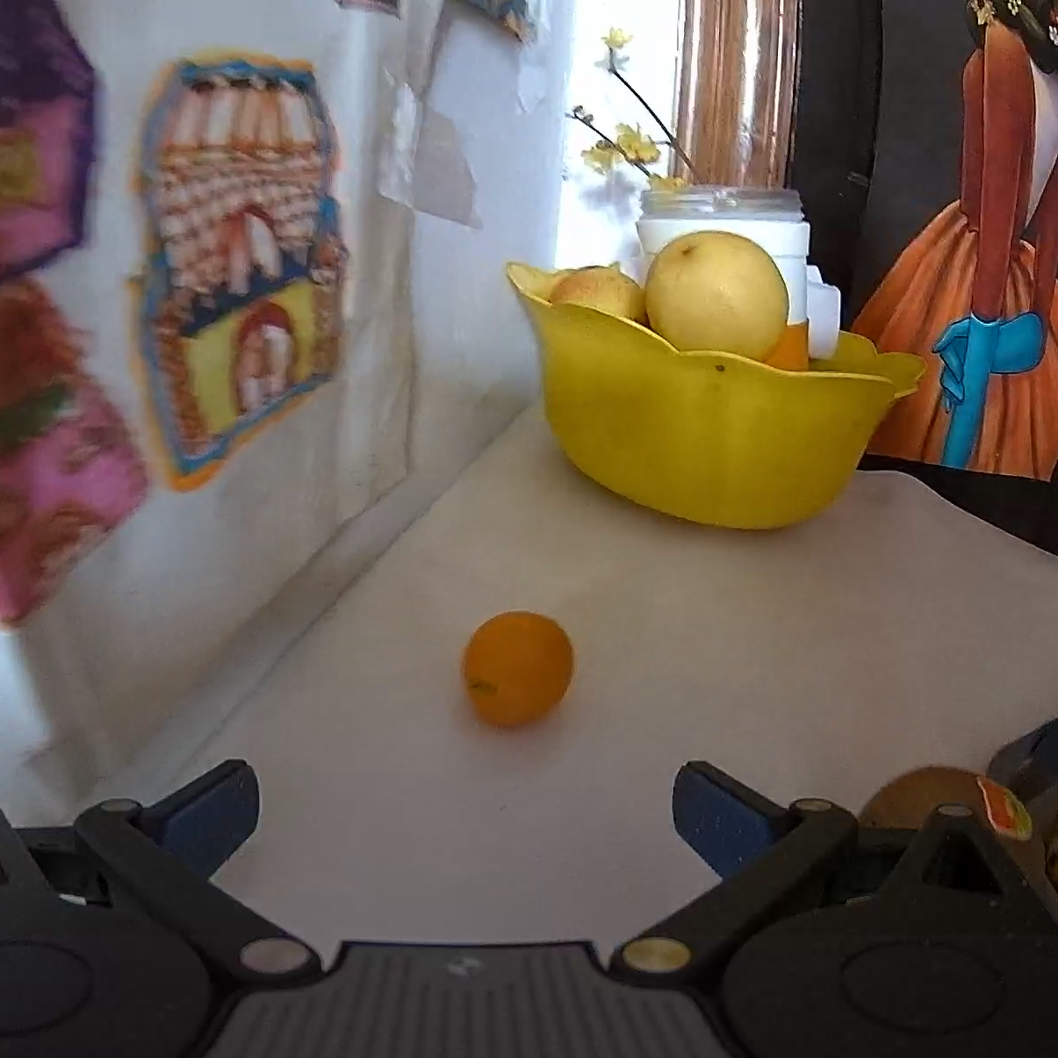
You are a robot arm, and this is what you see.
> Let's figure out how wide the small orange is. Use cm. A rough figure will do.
3
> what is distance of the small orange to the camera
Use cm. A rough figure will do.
18
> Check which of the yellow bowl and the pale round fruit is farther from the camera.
yellow bowl
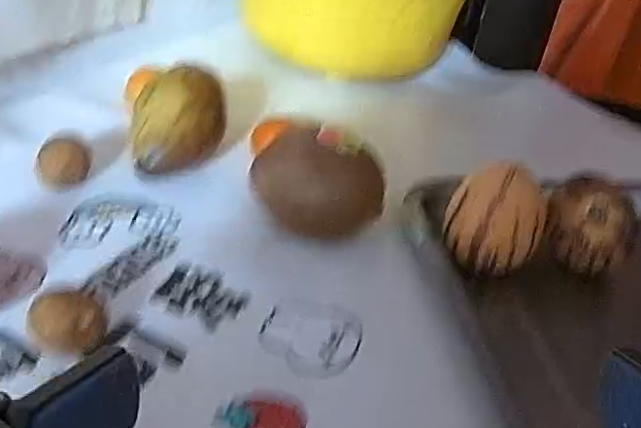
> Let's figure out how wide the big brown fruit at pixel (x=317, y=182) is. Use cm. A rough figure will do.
5
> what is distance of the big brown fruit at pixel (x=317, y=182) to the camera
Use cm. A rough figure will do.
33
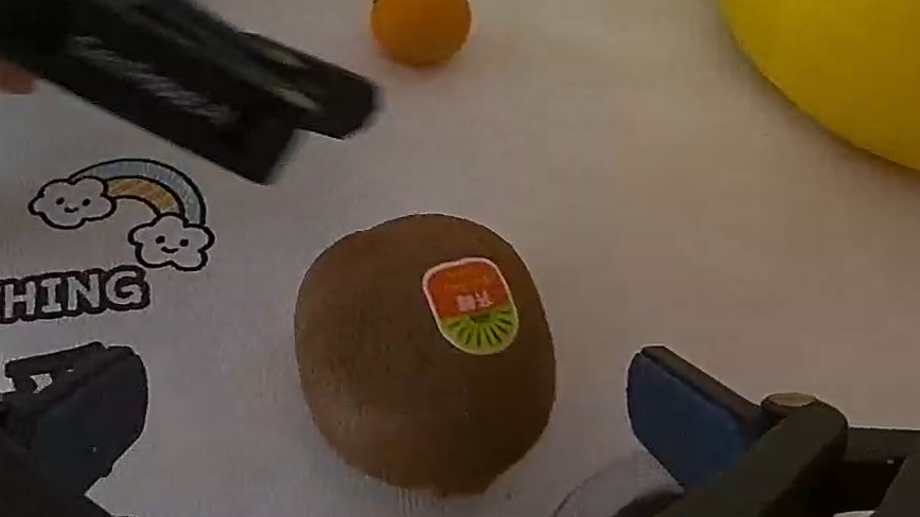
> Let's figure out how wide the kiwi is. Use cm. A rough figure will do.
6
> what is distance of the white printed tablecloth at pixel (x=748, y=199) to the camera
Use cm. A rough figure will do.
25
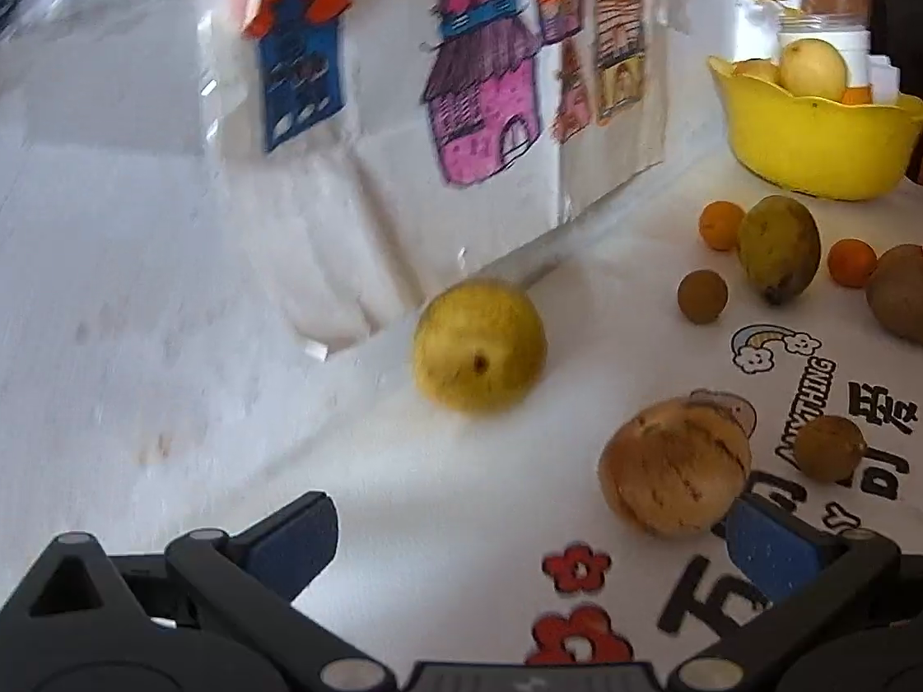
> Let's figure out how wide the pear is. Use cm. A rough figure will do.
5
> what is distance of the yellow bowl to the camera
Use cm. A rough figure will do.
43
